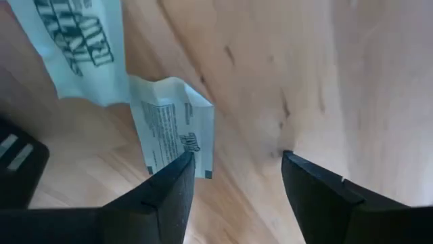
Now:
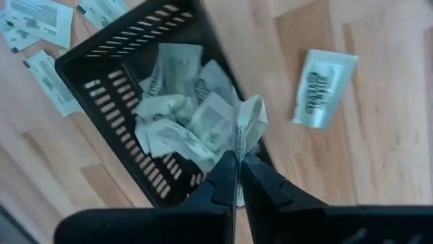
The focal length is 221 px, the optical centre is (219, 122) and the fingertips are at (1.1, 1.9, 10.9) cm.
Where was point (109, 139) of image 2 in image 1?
out of view
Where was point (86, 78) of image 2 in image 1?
out of view
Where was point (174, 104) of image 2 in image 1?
out of view
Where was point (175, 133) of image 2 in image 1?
out of view
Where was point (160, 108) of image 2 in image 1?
out of view
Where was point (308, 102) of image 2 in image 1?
[64, 50]
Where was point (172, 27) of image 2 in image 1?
out of view
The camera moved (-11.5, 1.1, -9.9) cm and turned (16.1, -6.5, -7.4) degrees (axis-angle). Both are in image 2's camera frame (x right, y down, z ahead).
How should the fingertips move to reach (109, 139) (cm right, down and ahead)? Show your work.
In image 1: out of view, so can't triangulate
Depth ~ 16.6 cm
Right of the camera = (x - centre x) * depth / focal length = (109 - 219) * 16.6 / 221 = -8.3 cm
Down from the camera = (y - centre y) * depth / focal length = (139 - 122) * 16.6 / 221 = 1.3 cm
From the fingertips = (right, down, depth) - fingertips = (-8.3, 1.3, 16.6) - (1.1, 1.9, 10.9) = (-9.4, -0.6, 5.7) cm
Is that point where the fingertips would close? no
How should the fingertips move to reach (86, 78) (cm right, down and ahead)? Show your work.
In image 1: out of view, so can't triangulate
Depth ~ 15.9 cm
Right of the camera = (x - centre x) * depth / focal length = (86 - 219) * 15.9 / 221 = -9.6 cm
Down from the camera = (y - centre y) * depth / focal length = (78 - 122) * 15.9 / 221 = -3.2 cm
From the fingertips = (right, down, depth) - fingertips = (-9.6, -3.2, 15.9) - (1.1, 1.9, 10.9) = (-10.7, -5.1, 5.0) cm
Is that point where the fingertips would close? no
